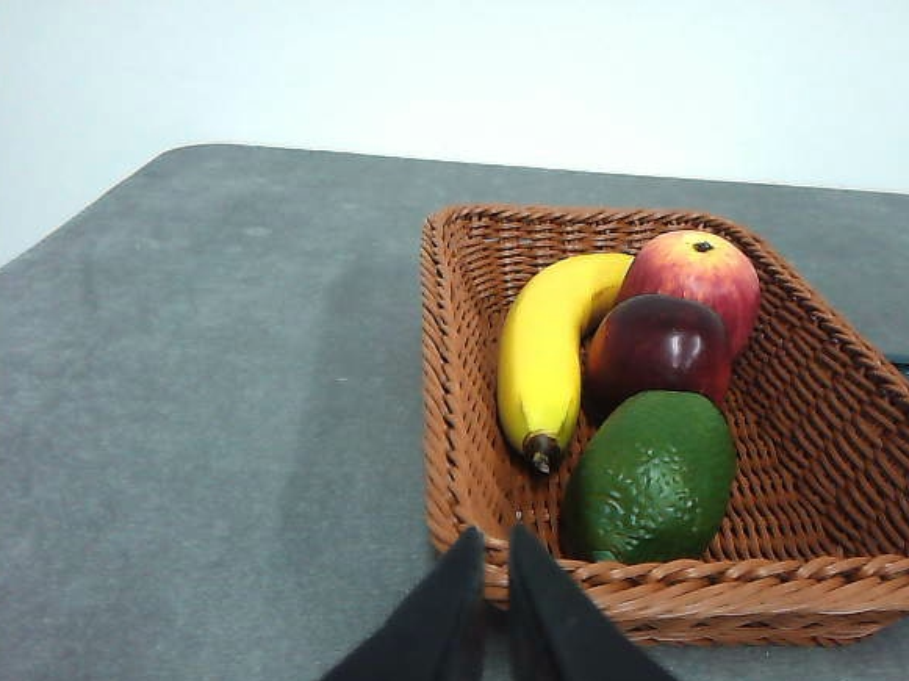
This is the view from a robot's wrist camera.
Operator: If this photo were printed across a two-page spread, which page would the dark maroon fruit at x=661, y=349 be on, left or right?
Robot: right
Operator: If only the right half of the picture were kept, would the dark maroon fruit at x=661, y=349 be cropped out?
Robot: no
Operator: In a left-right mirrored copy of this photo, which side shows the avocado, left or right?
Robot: left
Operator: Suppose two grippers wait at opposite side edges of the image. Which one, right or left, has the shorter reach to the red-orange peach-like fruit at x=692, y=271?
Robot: right
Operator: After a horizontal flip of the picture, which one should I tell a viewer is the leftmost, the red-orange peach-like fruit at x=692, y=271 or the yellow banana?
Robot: the red-orange peach-like fruit
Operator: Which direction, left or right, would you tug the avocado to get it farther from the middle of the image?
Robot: right
